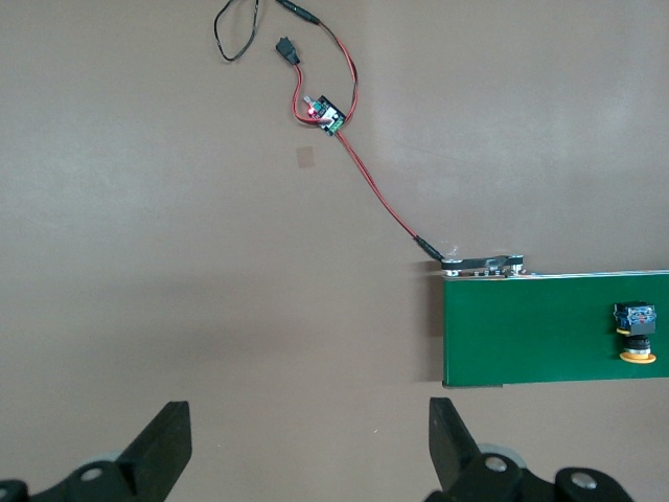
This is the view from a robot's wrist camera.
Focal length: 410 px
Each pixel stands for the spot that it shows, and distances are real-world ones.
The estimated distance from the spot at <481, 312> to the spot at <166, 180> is 487 mm.
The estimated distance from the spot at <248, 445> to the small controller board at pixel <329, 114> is 525 mm.
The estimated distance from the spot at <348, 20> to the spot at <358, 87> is 92 mm.
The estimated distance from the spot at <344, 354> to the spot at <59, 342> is 443 mm.
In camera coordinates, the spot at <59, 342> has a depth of 623 mm.
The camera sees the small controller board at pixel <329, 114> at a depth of 574 mm.
